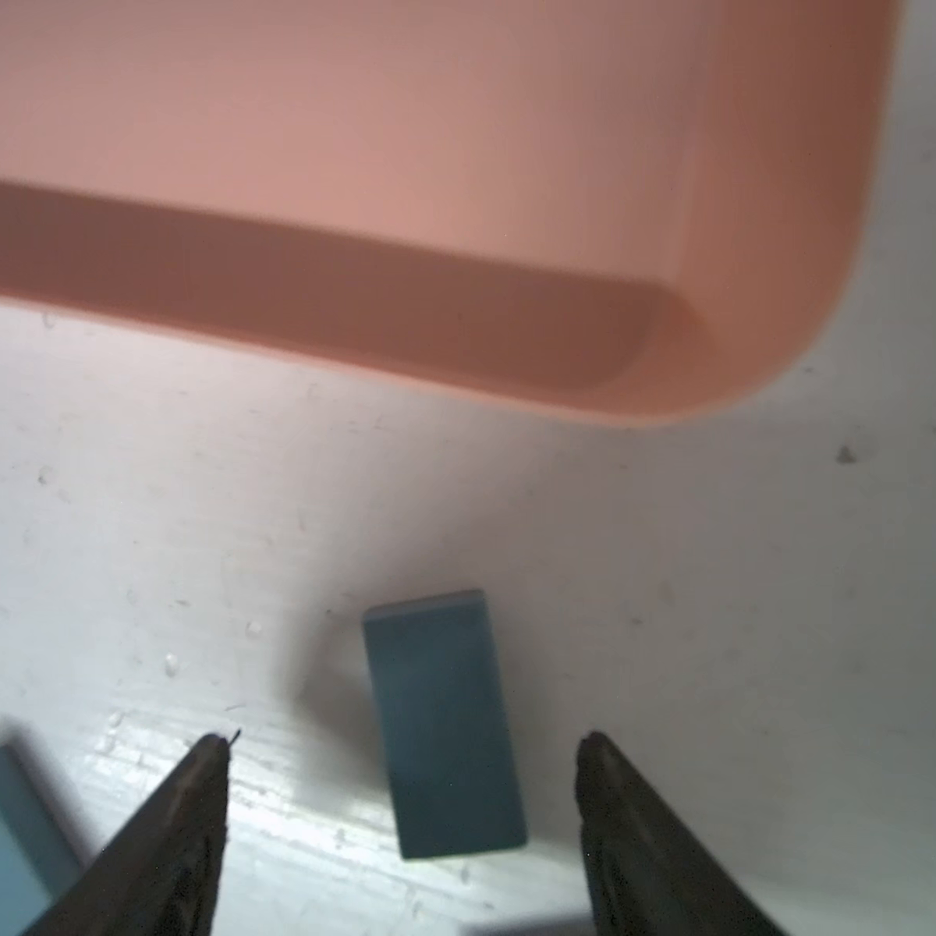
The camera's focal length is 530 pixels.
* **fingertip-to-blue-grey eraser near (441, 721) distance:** 0.4 inches
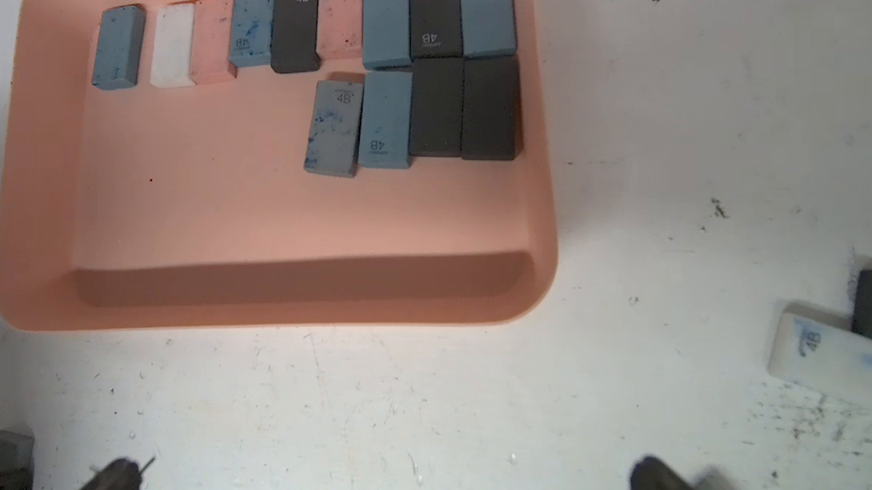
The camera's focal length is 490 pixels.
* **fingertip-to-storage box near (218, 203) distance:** 7.9 inches
